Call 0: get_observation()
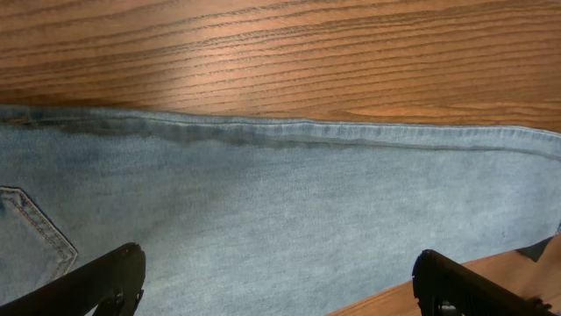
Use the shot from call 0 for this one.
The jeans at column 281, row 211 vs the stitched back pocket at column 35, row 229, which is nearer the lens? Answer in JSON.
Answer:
{"result": "stitched back pocket"}
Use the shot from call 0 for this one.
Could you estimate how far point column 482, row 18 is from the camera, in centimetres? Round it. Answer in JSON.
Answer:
{"result_cm": 31}
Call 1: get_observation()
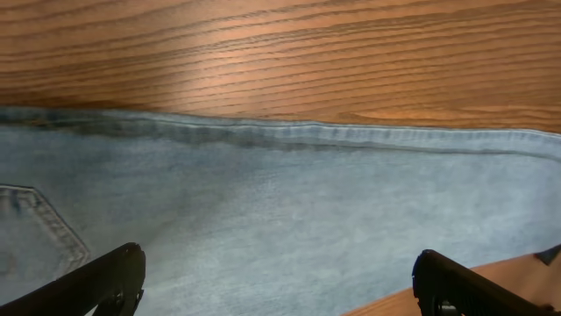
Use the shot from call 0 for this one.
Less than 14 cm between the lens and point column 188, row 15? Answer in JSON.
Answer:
{"result": false}
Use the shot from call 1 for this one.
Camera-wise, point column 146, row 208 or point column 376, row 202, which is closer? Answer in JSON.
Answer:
{"result": "point column 146, row 208"}
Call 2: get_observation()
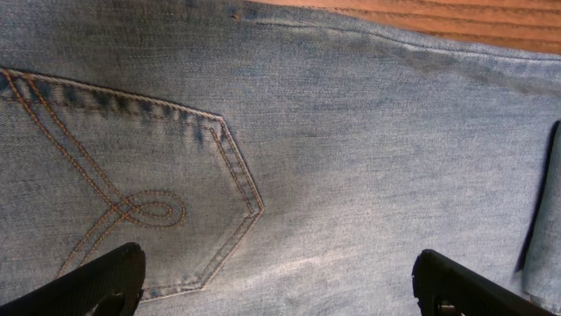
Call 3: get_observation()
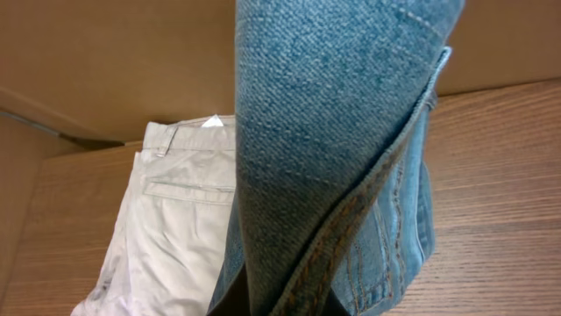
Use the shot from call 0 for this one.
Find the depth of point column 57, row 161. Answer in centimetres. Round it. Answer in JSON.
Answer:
{"result_cm": 20}
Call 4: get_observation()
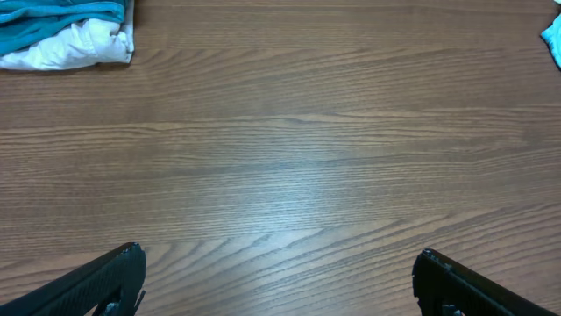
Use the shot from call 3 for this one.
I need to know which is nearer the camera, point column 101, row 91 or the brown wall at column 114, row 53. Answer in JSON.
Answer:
{"result": "brown wall at column 114, row 53"}
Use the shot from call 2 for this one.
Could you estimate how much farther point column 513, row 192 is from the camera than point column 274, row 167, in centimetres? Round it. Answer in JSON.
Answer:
{"result_cm": 5}
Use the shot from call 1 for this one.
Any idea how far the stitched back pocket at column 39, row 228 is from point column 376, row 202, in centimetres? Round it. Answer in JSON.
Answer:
{"result_cm": 30}
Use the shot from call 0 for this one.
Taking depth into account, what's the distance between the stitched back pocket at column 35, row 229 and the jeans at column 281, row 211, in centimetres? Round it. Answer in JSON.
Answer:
{"result_cm": 19}
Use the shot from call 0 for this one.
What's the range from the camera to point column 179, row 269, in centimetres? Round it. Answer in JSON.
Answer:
{"result_cm": 26}
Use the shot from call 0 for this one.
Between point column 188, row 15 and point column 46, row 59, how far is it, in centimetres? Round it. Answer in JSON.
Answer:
{"result_cm": 10}
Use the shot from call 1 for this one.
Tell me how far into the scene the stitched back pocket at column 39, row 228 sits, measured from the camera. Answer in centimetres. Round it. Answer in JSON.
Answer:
{"result_cm": 21}
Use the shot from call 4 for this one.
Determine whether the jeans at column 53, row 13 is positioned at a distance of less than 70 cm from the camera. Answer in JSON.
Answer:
{"result": true}
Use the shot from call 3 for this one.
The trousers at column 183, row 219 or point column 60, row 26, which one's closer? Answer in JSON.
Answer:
{"result": "point column 60, row 26"}
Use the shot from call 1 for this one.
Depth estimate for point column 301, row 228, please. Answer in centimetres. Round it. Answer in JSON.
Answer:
{"result_cm": 29}
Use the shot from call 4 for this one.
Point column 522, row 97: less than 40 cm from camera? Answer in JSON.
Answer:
{"result": false}
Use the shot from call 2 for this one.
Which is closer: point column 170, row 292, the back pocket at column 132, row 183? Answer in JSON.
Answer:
{"result": "back pocket at column 132, row 183"}
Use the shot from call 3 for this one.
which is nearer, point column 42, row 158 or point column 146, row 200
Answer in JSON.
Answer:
{"result": "point column 146, row 200"}
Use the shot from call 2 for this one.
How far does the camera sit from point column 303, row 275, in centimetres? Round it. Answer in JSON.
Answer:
{"result_cm": 21}
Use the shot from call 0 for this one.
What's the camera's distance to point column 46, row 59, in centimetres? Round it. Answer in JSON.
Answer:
{"result_cm": 19}
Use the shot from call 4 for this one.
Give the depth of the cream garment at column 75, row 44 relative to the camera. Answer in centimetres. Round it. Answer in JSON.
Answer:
{"result_cm": 36}
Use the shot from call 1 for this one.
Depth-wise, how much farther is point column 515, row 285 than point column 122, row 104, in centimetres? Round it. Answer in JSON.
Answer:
{"result_cm": 25}
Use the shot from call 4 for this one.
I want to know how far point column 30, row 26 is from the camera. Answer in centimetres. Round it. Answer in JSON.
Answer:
{"result_cm": 36}
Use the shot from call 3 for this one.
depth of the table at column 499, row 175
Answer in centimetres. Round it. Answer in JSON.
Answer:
{"result_cm": 32}
